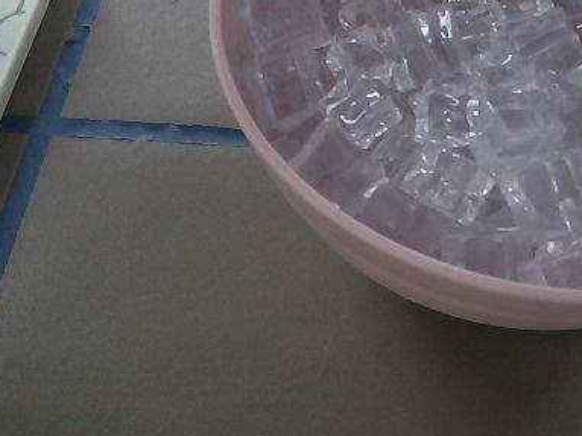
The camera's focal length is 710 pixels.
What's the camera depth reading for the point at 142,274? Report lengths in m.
0.277
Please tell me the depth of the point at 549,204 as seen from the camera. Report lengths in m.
0.209
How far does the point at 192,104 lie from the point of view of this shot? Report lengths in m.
0.316
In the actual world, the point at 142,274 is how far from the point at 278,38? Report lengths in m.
0.106
